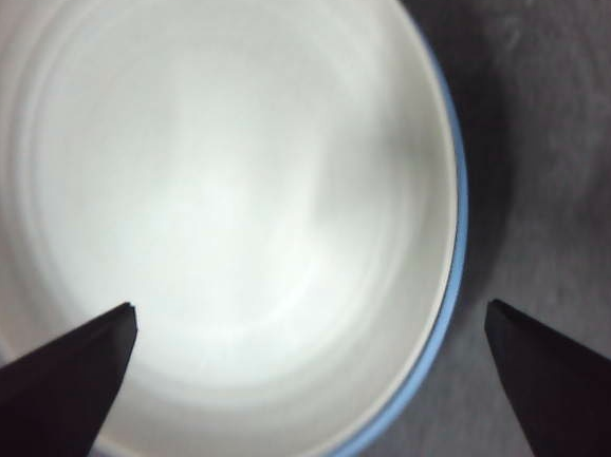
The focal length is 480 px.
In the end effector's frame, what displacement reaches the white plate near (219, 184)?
1.5 inches left / 0.4 inches up / 3.1 inches forward

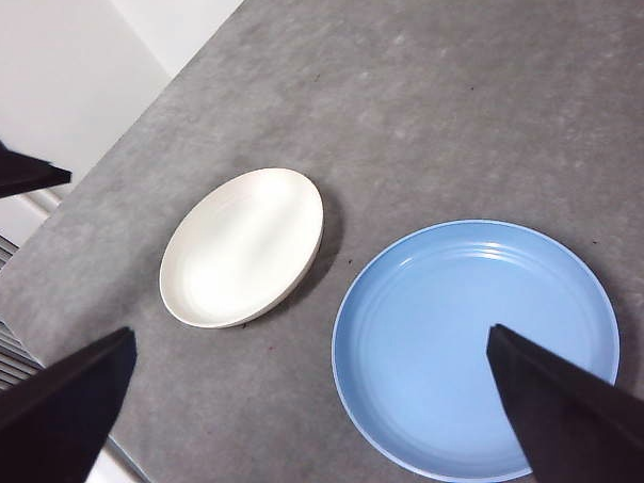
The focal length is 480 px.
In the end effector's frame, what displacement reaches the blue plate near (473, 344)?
4.8 inches right / 5.6 inches down / 7.9 inches forward

